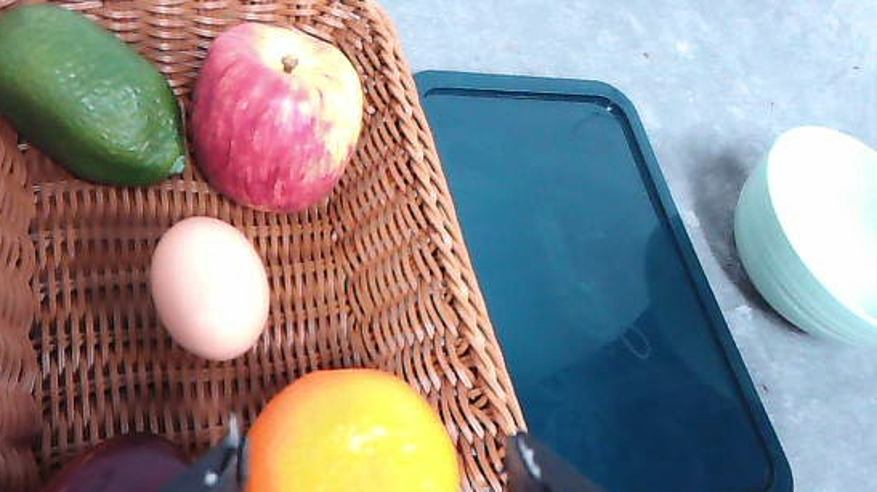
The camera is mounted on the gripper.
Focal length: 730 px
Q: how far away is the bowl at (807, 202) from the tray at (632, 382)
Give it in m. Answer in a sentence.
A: The Euclidean distance from the tray at (632, 382) to the bowl at (807, 202) measures 0.219 metres.
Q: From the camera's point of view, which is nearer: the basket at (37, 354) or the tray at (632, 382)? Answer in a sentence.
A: Looking at the basket at (37, 354) and the tray at (632, 382), what sits nearer the lens is the basket.
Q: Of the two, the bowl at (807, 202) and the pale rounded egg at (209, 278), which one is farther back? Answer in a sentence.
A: As for the bowl at (807, 202) and the pale rounded egg at (209, 278), the farther away is the bowl.
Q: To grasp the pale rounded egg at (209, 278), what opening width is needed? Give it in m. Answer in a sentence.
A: Width-wise, the pale rounded egg at (209, 278) comes in at 0.043 metres.
